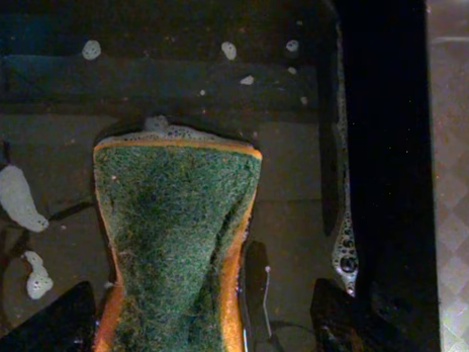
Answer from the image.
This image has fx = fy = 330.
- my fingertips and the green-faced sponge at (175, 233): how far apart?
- ~21 millimeters
